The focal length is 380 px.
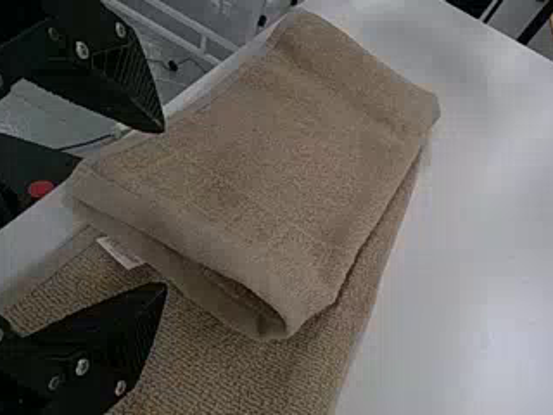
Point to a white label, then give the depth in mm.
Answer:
(118, 253), 217 mm

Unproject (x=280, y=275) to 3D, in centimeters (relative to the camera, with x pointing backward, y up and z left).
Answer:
(-21.3, -3.9, -0.3)

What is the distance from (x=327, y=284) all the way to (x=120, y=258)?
0.119m

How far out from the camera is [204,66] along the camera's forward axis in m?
1.667

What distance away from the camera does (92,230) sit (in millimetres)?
221

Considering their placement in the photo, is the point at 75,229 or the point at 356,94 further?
the point at 356,94

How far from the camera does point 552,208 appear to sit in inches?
14.30

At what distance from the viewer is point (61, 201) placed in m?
0.228

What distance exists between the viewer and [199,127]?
287mm

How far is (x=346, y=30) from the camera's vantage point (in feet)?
1.532

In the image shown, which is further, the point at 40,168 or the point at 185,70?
the point at 185,70

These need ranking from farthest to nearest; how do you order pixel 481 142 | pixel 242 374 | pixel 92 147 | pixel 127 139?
pixel 92 147, pixel 481 142, pixel 127 139, pixel 242 374

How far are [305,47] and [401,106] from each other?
0.108 m

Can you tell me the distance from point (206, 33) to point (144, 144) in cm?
131.2

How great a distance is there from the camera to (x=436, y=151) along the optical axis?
14.37 inches

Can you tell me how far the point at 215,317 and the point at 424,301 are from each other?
143 millimetres

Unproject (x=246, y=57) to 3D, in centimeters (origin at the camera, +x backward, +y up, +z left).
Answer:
(-36.7, 14.6, 2.9)

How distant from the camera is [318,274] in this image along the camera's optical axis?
228 millimetres
